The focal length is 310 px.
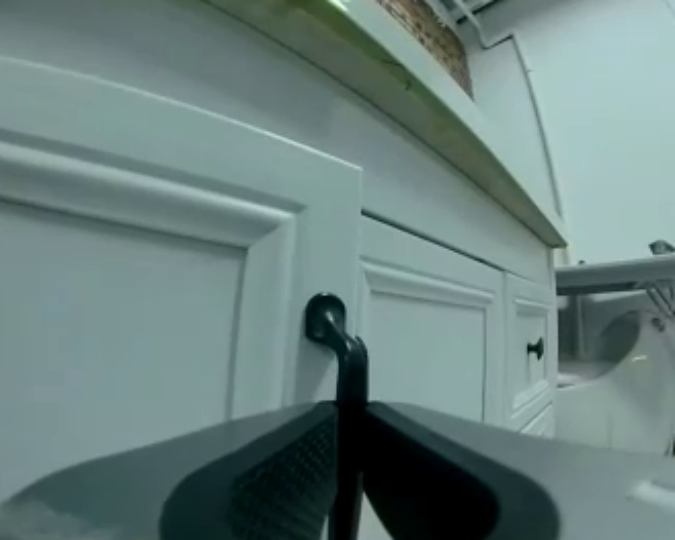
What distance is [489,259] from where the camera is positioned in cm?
33.7

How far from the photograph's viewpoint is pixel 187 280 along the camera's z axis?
5.11 inches

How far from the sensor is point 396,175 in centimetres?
23.8

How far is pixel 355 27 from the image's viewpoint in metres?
0.153

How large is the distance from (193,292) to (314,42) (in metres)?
0.168

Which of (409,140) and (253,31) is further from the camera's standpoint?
(409,140)

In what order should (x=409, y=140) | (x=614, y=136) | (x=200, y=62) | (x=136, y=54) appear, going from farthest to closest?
(x=614, y=136), (x=409, y=140), (x=200, y=62), (x=136, y=54)

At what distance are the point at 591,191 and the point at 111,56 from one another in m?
1.593

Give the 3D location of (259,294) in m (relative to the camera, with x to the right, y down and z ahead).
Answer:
(-0.036, 0.012, 0.139)

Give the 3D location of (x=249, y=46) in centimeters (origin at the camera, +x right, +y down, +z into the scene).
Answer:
(-5.4, -13.5, 15.6)

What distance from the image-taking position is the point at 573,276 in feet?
2.402

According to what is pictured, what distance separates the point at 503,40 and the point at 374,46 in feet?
6.418

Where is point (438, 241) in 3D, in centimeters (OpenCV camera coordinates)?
(9.1, -2.5, 27.0)

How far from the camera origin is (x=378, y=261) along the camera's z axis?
21.8 centimetres

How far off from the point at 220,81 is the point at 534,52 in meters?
1.919

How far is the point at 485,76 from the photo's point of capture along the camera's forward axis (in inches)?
58.25

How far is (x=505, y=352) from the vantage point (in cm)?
35.7

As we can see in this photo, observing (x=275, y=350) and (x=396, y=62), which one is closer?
(x=275, y=350)

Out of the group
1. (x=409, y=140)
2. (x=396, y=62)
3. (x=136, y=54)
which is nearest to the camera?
(x=136, y=54)

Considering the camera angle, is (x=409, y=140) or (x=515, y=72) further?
(x=515, y=72)

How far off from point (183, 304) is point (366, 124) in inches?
7.12

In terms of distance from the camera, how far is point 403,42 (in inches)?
7.20

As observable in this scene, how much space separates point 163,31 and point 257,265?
134 mm
